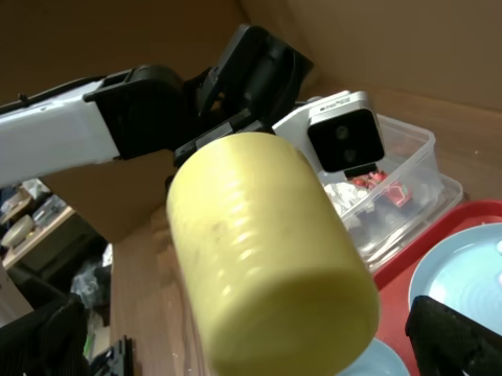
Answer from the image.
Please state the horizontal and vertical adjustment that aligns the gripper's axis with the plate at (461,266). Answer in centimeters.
24 right / 17 down
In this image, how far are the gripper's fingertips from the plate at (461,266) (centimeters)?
39
